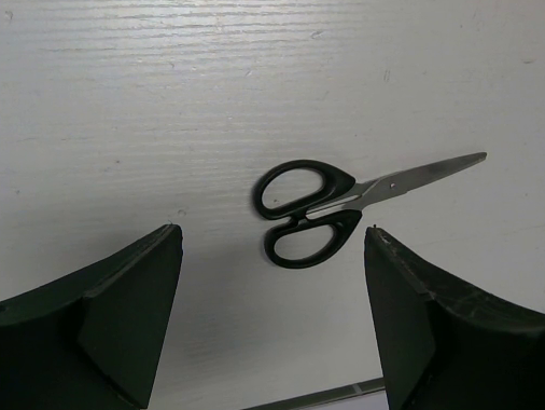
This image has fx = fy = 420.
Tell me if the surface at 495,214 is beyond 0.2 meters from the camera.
yep
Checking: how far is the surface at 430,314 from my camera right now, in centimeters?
approx. 7.9 centimeters
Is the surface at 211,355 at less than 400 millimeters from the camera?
yep
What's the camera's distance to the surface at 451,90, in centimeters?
approx. 25.7 centimeters
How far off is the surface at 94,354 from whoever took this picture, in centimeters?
approx. 8.7 centimeters
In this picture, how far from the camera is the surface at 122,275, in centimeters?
approx. 10.0 centimeters
